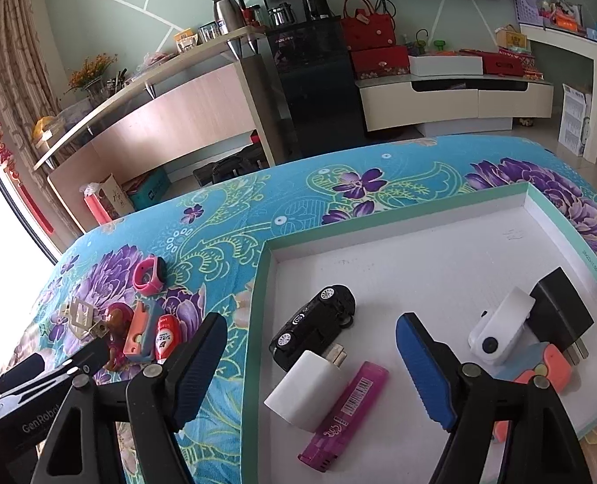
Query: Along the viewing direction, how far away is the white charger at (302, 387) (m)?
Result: ~0.131 m
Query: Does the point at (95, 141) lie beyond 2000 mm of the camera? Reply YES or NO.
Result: NO
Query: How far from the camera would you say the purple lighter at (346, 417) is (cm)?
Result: ~13.6 cm
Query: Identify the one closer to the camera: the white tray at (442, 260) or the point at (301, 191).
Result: the white tray at (442, 260)
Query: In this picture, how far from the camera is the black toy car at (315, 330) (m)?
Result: ~0.175 m
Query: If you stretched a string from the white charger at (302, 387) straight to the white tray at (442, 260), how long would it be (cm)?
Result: ~15.9 cm
